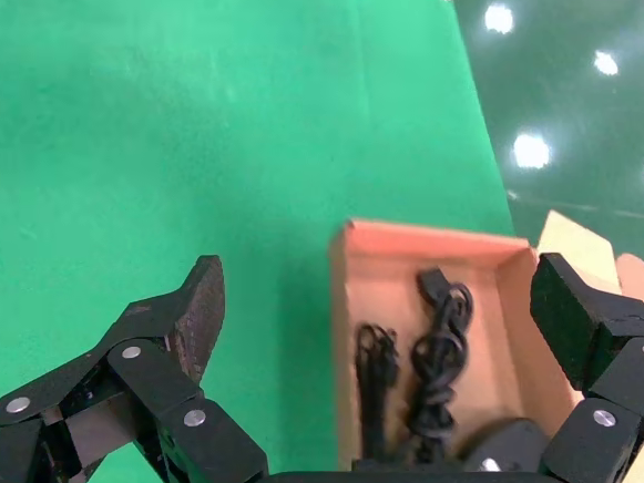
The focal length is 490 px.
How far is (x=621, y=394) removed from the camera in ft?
0.268

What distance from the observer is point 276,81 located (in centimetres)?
48.8

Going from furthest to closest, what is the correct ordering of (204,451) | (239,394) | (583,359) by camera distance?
(239,394) → (583,359) → (204,451)

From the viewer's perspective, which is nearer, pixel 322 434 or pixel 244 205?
pixel 322 434

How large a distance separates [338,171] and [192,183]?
0.443ft

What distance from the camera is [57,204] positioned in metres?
0.363

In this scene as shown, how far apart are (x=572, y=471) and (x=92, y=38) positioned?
49.7 cm

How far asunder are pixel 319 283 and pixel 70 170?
8.34 inches

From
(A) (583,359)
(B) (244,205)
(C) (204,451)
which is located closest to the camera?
(C) (204,451)

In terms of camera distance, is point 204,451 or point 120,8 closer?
point 204,451

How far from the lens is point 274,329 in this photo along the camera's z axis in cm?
36.6

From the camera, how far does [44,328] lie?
32.3 cm

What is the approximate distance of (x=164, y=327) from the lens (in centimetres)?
10.9

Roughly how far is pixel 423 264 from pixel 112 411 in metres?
0.351

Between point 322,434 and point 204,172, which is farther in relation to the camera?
point 204,172

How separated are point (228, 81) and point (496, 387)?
0.368 meters

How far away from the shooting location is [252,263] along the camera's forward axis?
1.274 ft

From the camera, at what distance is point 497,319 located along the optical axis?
0.421 meters

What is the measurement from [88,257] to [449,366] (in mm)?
278

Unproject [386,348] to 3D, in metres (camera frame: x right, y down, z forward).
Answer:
(0.049, 0.082, 0.366)

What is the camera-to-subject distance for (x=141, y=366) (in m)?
0.096

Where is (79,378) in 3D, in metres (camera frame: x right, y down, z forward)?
(-0.047, 0.027, 0.096)

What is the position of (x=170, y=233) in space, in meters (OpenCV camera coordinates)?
(-0.117, -0.006, 0.381)
